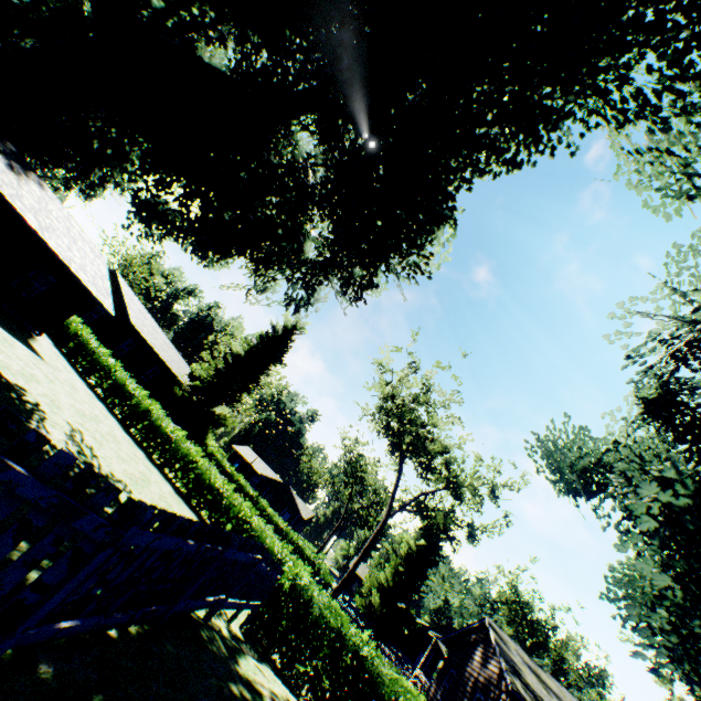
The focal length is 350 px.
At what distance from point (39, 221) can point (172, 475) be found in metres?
14.7

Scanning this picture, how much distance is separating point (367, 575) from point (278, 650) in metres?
32.1

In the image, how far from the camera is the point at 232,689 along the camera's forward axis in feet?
14.7

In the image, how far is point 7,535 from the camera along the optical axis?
2071 millimetres

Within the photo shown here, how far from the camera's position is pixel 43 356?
56.0 ft

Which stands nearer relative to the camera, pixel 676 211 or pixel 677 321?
pixel 676 211

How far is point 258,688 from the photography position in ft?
17.1

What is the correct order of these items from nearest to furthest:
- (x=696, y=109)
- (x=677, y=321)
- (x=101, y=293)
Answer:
1. (x=696, y=109)
2. (x=677, y=321)
3. (x=101, y=293)

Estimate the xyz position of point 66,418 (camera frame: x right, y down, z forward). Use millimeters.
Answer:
(-9810, 2362, 12197)

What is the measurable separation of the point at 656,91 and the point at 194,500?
2302 cm

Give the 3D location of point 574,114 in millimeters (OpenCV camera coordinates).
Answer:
(7396, -7804, 11663)

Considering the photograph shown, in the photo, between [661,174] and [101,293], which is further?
[101,293]

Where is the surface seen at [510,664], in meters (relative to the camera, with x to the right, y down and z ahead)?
(7.24, 14.17, 16.02)

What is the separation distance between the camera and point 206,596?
5487mm

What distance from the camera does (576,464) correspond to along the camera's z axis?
16.3 m

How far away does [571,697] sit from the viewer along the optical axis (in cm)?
1813

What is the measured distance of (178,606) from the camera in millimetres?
4373

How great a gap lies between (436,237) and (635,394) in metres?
11.1

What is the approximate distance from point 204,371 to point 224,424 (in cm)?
642

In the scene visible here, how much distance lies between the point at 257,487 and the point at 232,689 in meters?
72.6

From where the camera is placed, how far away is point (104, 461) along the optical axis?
1185 cm

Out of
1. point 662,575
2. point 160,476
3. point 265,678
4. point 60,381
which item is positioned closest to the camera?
point 265,678

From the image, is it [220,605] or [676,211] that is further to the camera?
[676,211]
